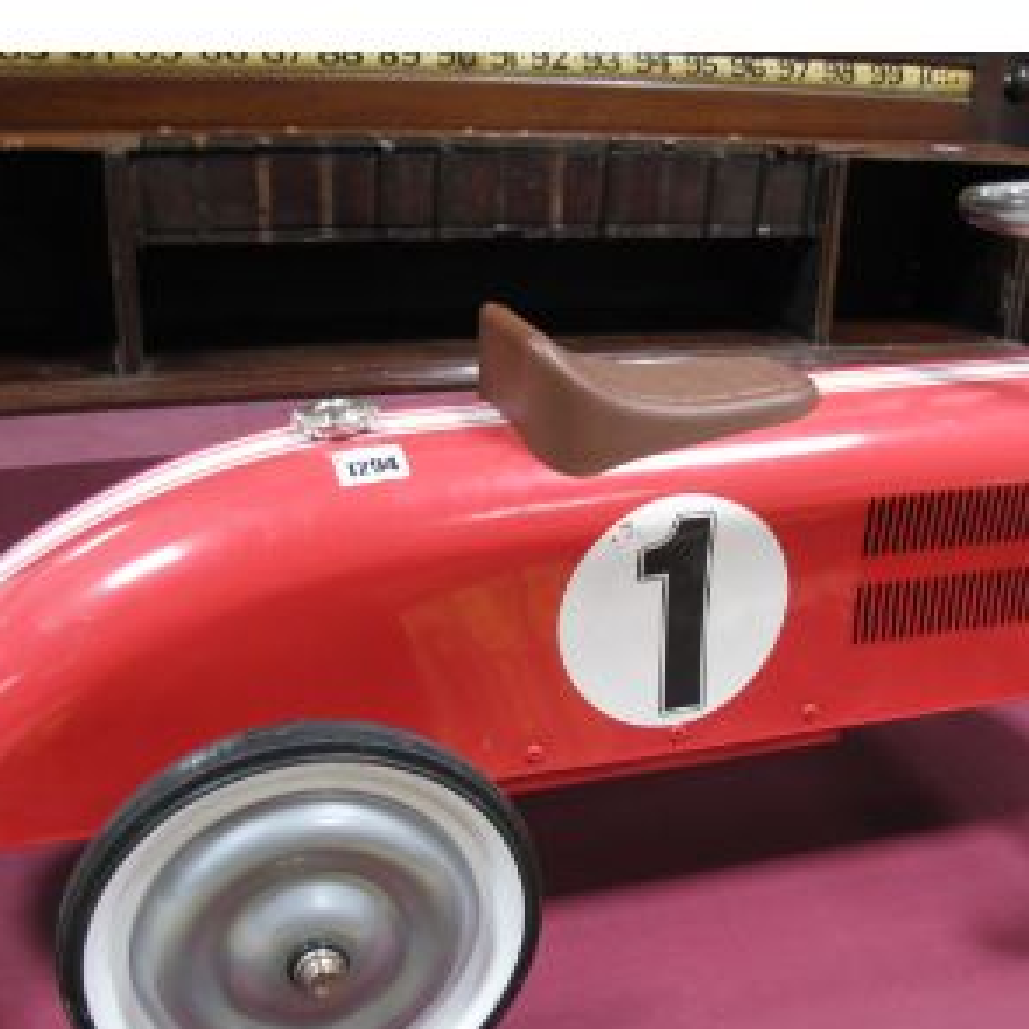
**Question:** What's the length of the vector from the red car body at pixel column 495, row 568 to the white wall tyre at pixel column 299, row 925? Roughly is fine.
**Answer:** Roughly 19 cm

